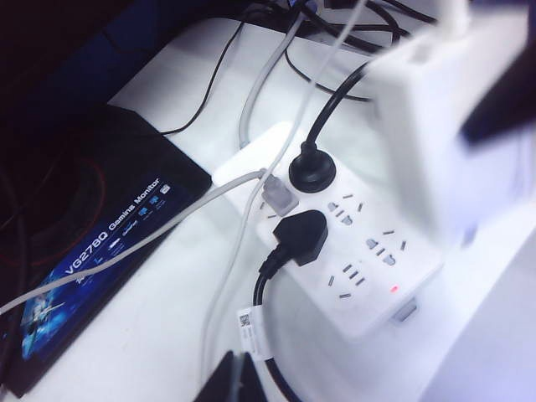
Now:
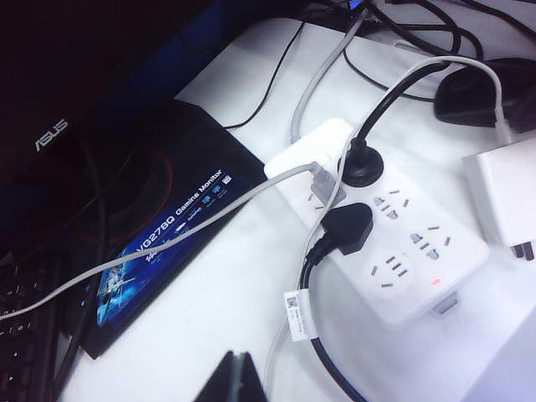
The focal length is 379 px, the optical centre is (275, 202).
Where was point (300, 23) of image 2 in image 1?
[238, 23]
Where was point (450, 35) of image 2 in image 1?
[390, 35]
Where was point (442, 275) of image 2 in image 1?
[400, 281]
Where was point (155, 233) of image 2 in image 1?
[86, 251]
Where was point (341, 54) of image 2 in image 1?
[282, 55]
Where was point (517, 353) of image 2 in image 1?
[478, 356]
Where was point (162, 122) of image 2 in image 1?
[92, 129]
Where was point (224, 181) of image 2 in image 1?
[163, 190]
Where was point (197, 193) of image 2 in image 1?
[132, 205]
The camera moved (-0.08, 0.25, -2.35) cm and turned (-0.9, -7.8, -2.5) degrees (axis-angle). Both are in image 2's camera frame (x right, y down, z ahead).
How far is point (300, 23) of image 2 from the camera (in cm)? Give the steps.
In image 1: (238, 23)
Lens distortion: small
Corrected for the turn = (238, 23) rotated by (0.9, 7.8, 2.5) degrees = (298, 16)
Disparity in y = 16 − 23 = -7 px, too small to triangulate
Estimated depth ≈ 49.2 cm
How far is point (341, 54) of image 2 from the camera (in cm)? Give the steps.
In image 1: (282, 55)
Lens distortion: small
Corrected for the turn = (282, 55) rotated by (0.9, 7.8, 2.5) degrees = (341, 48)
Disparity in y = 48 − 54 = -6 px, too small to triangulate
Estimated depth ≈ 44.5 cm
